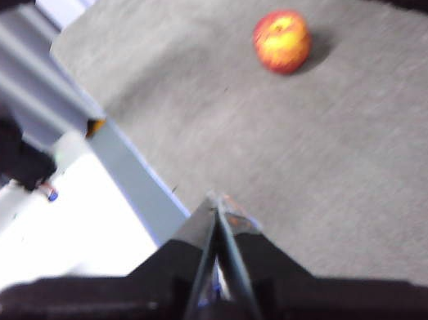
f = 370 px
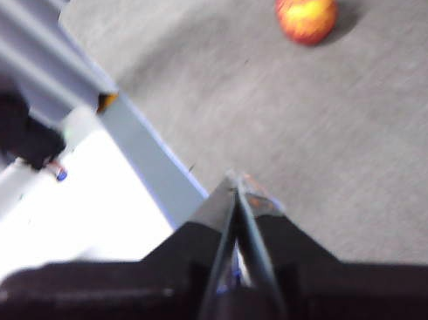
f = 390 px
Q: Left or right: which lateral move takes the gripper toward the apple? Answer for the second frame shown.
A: right
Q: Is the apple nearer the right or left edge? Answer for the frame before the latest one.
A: right
